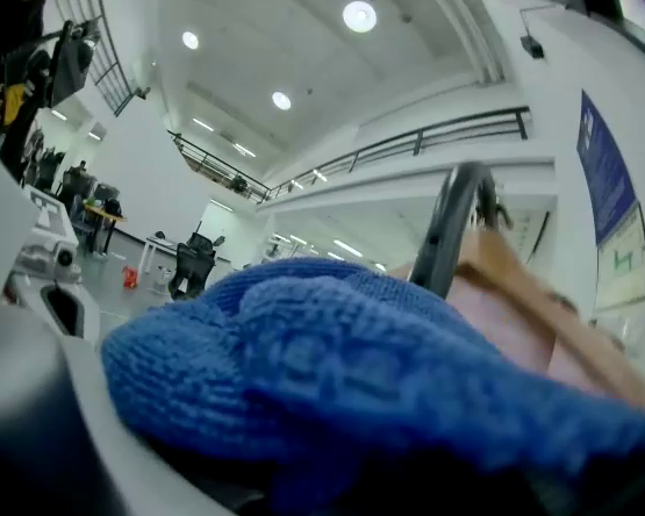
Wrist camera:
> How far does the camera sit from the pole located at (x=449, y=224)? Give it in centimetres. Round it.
9 centimetres.
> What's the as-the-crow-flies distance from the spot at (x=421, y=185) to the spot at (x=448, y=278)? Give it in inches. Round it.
71 inches.
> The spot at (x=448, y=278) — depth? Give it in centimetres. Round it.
10 centimetres.
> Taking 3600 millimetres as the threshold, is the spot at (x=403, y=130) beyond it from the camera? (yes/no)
No.
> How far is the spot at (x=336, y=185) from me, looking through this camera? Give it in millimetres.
2606 millimetres.
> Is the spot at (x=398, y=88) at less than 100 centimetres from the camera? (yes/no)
No.
